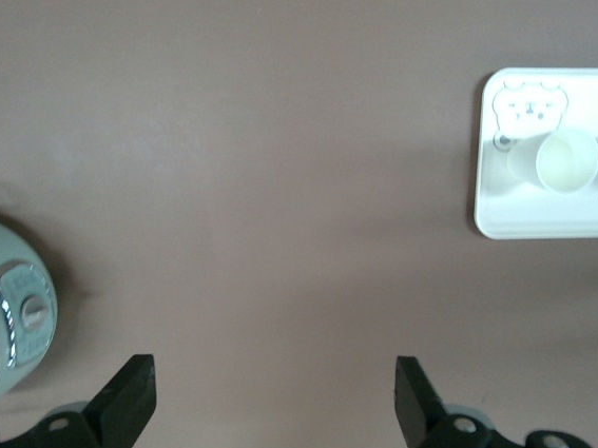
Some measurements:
- Compute the norm of the vector from the point at column 220, row 377 to the tray at column 551, row 214.
1: 51.7 centimeters
2: 25.7 centimeters
- 1: 51.7 centimeters
- What is the depth value of the tray at column 551, row 214?
1: 31.5 centimeters
2: 17.8 centimeters
3: 10.0 centimeters
4: 55.8 centimeters
- 4: 55.8 centimeters
- The point at column 107, row 335 — depth?
1: 56.8 centimeters
2: 27.1 centimeters
- 1: 56.8 centimeters
- For the point at column 390, row 275 and the cup at column 566, row 161, whose distance to the camera is larger?
1: the point at column 390, row 275
2: the cup at column 566, row 161
- 1: the point at column 390, row 275
